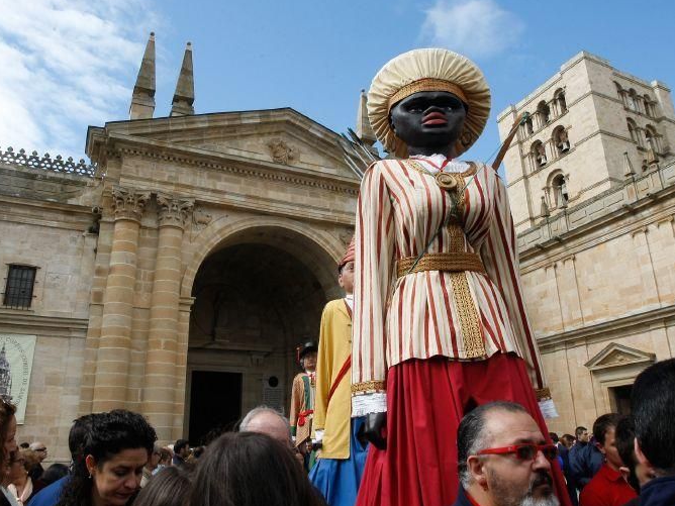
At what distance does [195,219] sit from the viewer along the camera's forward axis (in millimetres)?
17781

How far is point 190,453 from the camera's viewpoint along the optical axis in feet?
38.6

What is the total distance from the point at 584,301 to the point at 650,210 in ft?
12.6

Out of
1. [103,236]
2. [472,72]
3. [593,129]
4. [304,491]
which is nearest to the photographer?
[304,491]

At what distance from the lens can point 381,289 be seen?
2.89 metres

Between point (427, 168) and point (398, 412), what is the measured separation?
136 cm

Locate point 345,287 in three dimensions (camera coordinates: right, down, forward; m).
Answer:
(0.06, 0.28, 4.50)

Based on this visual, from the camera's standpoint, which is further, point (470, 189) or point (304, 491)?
point (470, 189)

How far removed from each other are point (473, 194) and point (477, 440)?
1.36 metres

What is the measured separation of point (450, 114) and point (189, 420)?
1945 centimetres

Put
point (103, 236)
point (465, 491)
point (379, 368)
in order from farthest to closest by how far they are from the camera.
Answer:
point (103, 236), point (379, 368), point (465, 491)

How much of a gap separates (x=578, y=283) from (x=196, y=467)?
20.4m

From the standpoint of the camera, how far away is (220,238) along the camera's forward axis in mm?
17990

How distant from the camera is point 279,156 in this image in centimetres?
1960

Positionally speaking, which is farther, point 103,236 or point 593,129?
point 593,129

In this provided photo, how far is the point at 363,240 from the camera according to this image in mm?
2980

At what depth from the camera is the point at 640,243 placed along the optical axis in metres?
17.8

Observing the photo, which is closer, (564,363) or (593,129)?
(564,363)

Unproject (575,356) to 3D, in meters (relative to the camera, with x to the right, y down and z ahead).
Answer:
(8.37, 3.62, 19.54)

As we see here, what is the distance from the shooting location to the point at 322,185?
65.6 feet

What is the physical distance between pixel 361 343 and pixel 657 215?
17.7 m

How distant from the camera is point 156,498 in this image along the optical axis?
2.02 meters

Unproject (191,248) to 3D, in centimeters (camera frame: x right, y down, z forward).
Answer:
(-460, -13, 1743)
